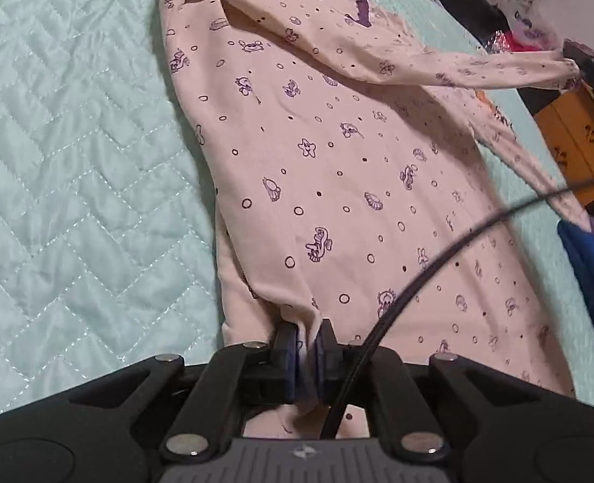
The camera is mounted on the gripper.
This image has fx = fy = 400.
[request] please estimate depth for the bed seen at [15, 136]
Tell me briefly.
[reply] It's 11.7 cm away.
[request] Which is at a greater distance from the camera, the surface at [415, 16] or the surface at [131, 240]? Tell me briefly.
[reply] Farther: the surface at [415, 16]
[request] Range to the surface at [65, 207]? Tell me briefly.
[reply] It's about 11.6 cm away.
[request] Please report the distance between the lens and the surface at [49, 228]. Tell me briefly.
[reply] 11.0 cm, roughly.
[request] Measure the bed seen at [15, 136] to the surface at [396, 235], straight line. Tell me briefly.
[reply] Just about 19.6 cm.
[request] Please determine how far apart the surface at [38, 301] and the surface at [415, 16] are. Tell me briefly.
[reply] Close to 71.5 cm.
